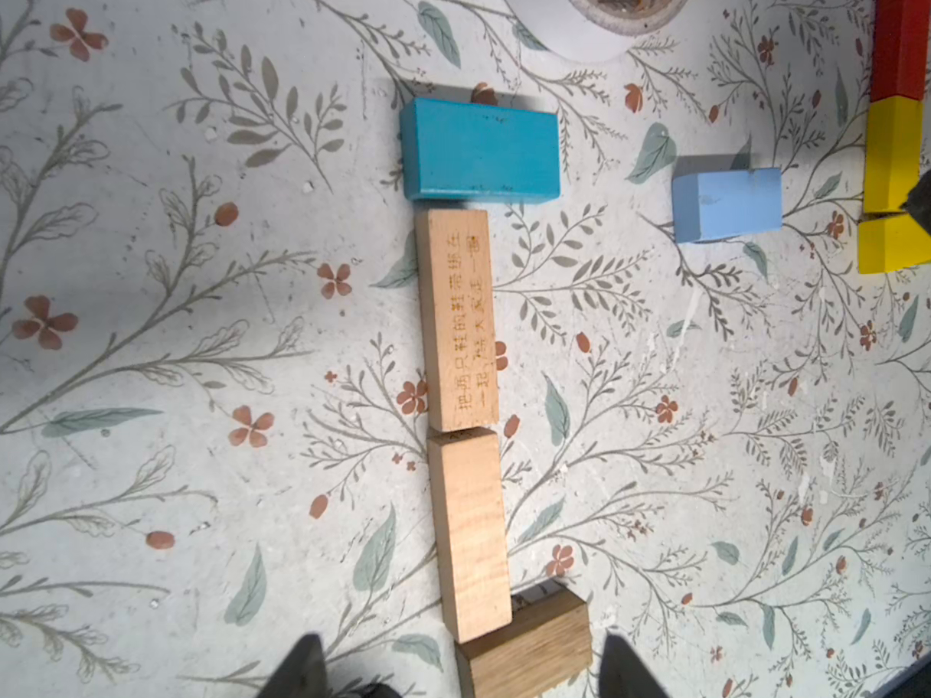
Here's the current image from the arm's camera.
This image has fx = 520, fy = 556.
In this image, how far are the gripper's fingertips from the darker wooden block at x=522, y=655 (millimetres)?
131 millimetres

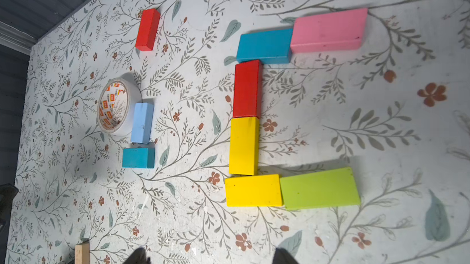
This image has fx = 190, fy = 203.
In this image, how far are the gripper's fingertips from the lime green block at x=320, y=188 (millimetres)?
130 millimetres

